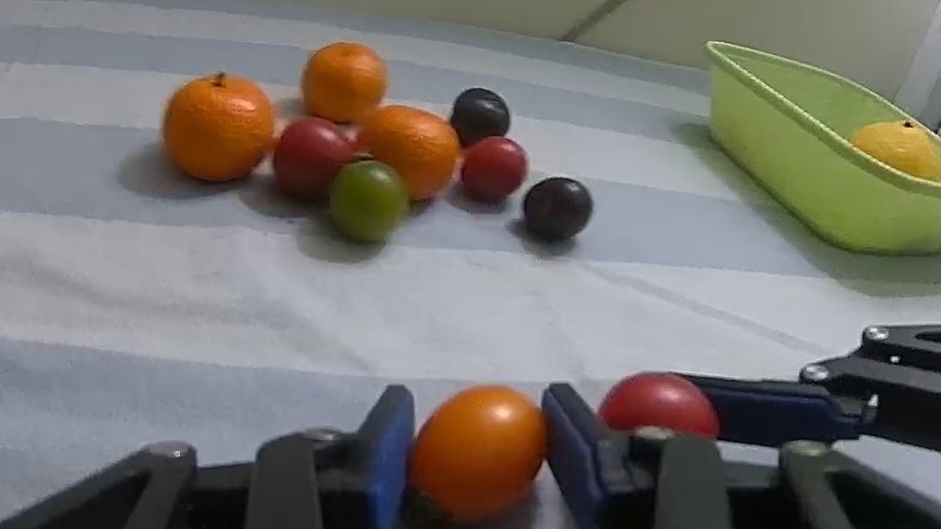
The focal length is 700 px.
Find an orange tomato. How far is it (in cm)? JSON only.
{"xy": [478, 452], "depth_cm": 12.9}
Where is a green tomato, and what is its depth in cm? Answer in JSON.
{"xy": [369, 200], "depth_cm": 21.5}
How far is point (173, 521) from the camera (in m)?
0.07
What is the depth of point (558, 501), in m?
0.16
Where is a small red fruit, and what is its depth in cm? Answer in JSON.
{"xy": [494, 166], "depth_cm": 25.6}
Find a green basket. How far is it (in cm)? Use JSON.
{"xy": [779, 115], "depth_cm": 32.8}
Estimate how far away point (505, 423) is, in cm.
13.4
